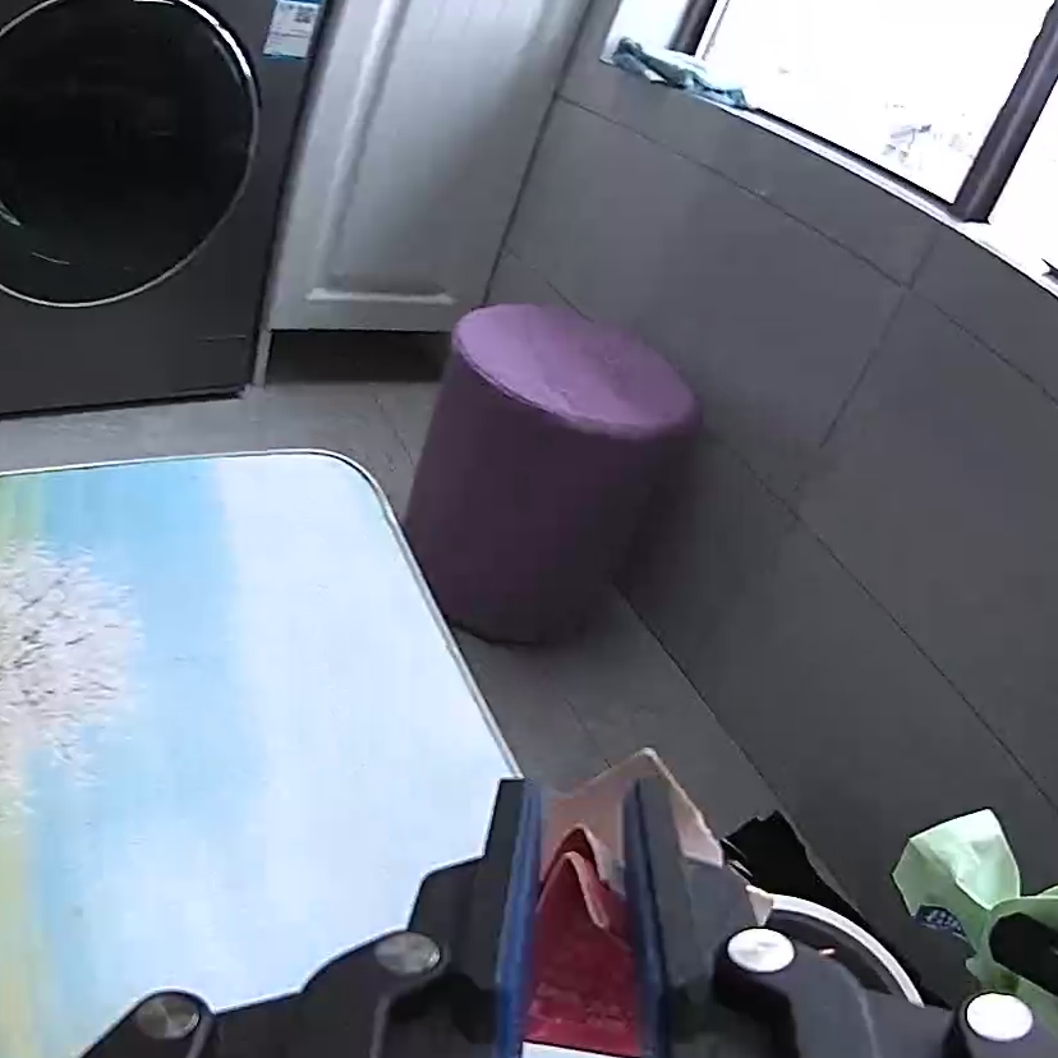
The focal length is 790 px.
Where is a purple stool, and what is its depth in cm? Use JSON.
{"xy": [548, 477], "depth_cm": 85.3}
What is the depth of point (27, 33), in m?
0.605
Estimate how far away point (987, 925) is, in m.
0.225
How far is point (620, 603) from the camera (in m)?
1.156
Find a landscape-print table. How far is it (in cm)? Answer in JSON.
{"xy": [147, 630], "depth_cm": 28.7}
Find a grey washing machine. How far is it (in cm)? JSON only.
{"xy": [96, 159], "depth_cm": 79.0}
